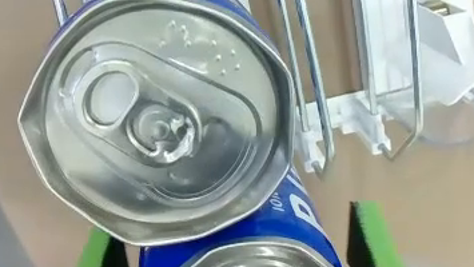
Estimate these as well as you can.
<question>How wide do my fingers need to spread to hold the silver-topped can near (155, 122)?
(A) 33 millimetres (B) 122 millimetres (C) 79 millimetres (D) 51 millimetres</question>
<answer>(D) 51 millimetres</answer>
